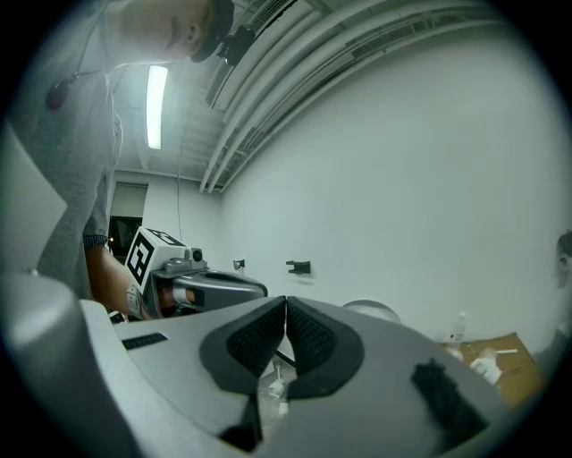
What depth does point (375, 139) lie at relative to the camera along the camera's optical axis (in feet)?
2.17

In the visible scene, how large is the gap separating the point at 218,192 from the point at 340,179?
9.237 ft

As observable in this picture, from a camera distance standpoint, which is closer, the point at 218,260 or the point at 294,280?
the point at 294,280

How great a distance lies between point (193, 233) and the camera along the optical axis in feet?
7.62

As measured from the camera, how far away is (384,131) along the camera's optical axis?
0.62 meters

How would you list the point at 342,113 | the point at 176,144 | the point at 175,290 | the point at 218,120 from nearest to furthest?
1. the point at 175,290
2. the point at 342,113
3. the point at 218,120
4. the point at 176,144

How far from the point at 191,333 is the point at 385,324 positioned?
96 mm

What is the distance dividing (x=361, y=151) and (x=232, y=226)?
204.4 cm

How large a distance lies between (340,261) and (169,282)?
2.792 feet

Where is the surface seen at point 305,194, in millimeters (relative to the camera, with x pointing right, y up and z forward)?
(131, 269, 1057)

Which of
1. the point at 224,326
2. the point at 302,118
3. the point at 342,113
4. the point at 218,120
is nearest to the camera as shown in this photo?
the point at 224,326

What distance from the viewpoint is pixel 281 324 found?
9.7 cm

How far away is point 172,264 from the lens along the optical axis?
0.13 meters

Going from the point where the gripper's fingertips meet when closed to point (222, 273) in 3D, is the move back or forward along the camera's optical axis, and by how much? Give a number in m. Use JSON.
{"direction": "forward", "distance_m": 0.081}

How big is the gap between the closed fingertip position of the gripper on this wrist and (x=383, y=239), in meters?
0.74

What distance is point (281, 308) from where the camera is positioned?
0.327ft

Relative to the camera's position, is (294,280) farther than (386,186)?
Yes

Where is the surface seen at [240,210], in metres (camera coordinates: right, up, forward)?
(-0.716, 0.259, 1.935)

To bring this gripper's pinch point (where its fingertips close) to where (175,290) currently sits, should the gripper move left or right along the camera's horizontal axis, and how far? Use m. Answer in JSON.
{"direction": "left", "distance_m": 0.118}

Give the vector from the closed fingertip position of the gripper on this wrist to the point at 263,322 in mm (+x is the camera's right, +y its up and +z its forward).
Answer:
(-10, -8, -31)

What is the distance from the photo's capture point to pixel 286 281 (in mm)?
1157

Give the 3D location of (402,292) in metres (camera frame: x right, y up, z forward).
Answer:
(0.582, -0.328, 0.529)

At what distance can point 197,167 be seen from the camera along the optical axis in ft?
7.19

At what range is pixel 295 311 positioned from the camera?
9.3 centimetres

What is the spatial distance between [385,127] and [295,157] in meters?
0.77

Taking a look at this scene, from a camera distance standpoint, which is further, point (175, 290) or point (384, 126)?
point (384, 126)

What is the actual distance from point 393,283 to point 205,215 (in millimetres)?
3076
